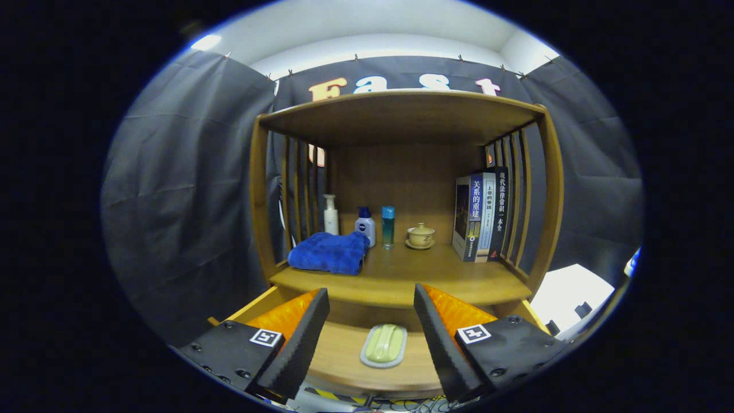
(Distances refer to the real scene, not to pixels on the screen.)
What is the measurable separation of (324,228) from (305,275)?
245mm

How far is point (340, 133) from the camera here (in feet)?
1.536

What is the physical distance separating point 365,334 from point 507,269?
1.220 ft

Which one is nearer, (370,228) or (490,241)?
(490,241)

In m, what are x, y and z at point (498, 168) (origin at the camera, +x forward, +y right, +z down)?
(0.376, 0.320, -0.118)

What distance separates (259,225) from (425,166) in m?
0.520

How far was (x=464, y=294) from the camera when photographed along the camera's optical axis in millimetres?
280

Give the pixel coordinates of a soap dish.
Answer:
(383, 345)

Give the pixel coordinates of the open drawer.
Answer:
[344,359]

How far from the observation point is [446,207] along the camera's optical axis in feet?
1.884

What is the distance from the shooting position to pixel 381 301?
28.7 centimetres

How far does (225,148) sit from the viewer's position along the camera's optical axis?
73.6cm

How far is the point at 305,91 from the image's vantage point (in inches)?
42.16

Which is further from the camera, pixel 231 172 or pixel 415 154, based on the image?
pixel 231 172

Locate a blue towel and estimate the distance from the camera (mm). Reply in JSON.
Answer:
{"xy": [329, 252], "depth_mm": 398}

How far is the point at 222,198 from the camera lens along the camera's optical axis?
0.740 meters

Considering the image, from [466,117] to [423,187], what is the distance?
311mm

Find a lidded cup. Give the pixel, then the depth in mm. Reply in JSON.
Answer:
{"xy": [421, 235], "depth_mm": 519}

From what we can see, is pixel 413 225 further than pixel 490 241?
Yes

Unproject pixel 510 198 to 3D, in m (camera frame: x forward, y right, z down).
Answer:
(0.373, 0.351, -0.030)

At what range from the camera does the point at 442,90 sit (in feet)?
0.753
